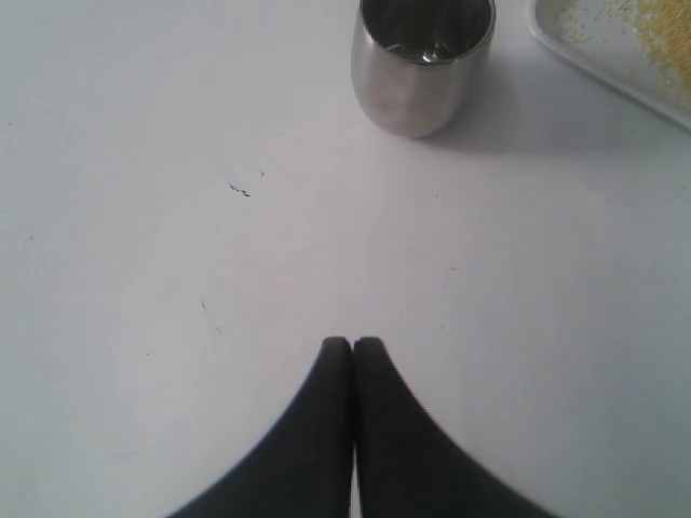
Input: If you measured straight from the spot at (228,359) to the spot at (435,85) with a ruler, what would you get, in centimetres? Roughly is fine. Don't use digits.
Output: Eighteen centimetres
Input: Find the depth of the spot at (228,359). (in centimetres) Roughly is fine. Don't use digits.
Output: Twenty-eight centimetres
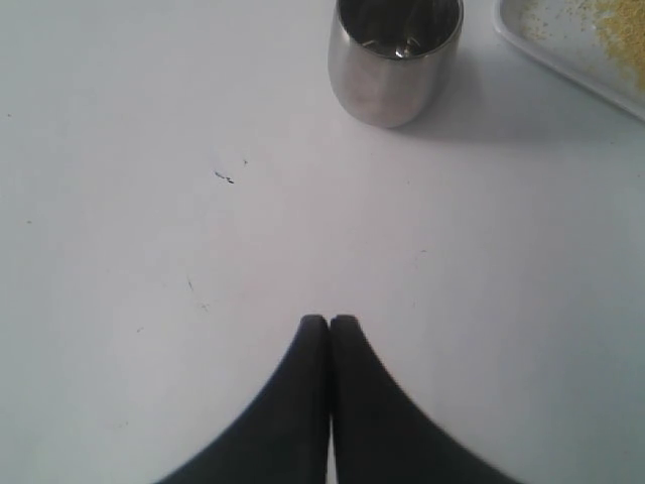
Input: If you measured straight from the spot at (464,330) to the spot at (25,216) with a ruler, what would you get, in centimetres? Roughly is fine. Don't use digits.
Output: Twenty-seven centimetres
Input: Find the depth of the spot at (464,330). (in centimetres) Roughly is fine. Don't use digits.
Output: Twenty-eight centimetres
